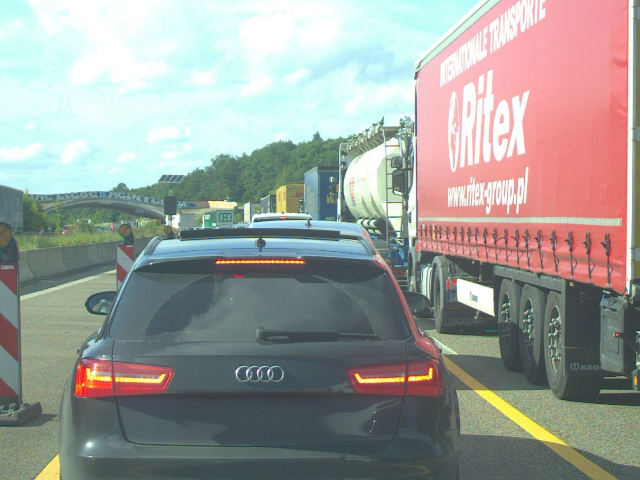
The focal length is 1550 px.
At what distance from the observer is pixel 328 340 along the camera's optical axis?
7.06 m

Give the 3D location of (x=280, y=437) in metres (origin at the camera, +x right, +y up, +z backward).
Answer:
(-0.16, -0.80, -6.32)

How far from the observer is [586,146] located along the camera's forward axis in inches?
488

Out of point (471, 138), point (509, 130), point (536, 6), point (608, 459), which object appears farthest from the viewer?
point (471, 138)

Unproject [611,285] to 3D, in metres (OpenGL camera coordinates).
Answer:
(2.15, -0.34, -11.46)

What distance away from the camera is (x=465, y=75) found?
65.2ft

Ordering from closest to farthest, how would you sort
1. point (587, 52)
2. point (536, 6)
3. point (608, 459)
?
point (608, 459), point (587, 52), point (536, 6)

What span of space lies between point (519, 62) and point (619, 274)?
507 cm

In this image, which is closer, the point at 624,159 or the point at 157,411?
the point at 157,411

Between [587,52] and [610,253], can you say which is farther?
[587,52]

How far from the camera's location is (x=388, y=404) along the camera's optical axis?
21.2 feet

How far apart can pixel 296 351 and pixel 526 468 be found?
3.69 m

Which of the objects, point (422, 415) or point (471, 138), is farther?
point (471, 138)

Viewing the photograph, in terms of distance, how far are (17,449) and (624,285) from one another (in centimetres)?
437

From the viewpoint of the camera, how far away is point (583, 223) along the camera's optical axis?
40.6ft

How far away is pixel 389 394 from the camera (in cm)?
651

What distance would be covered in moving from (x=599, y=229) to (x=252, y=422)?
5955 millimetres

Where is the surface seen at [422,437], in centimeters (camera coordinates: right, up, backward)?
(43, -82, -647)

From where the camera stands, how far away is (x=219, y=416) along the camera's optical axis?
650 cm

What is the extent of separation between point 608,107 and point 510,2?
5829 mm

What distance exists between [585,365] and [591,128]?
77.8 inches

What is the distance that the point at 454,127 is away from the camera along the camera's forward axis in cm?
2098

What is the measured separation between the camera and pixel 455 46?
20665 millimetres
